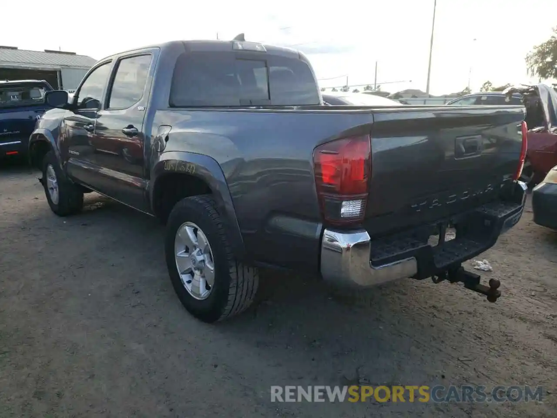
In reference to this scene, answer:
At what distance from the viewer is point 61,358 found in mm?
2803

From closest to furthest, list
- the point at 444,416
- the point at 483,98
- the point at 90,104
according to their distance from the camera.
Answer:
the point at 444,416 < the point at 90,104 < the point at 483,98

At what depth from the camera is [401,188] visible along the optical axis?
240 cm

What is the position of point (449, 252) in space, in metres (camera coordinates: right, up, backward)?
(1.06, -0.27, -2.78)

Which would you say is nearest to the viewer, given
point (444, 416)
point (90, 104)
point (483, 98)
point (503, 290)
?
point (444, 416)

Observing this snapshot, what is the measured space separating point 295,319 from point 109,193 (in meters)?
2.34

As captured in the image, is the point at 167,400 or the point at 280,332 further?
the point at 280,332

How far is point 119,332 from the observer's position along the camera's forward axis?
3105 mm

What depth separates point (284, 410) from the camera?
237cm

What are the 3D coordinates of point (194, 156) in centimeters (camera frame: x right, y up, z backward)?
(-54, 34, -290)

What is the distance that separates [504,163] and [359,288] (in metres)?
1.48

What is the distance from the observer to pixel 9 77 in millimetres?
28672

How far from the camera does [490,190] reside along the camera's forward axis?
3.06 metres

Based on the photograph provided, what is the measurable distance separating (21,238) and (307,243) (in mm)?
4115

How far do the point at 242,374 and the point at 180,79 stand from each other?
88.3 inches

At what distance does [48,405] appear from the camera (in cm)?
240

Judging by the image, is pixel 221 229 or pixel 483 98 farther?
pixel 483 98

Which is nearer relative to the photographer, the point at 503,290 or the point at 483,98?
the point at 503,290

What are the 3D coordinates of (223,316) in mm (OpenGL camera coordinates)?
(-368, -718, -3010)

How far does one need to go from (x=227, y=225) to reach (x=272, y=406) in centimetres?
105

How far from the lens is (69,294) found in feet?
12.1

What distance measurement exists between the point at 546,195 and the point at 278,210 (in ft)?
11.6

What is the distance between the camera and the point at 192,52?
3605 millimetres
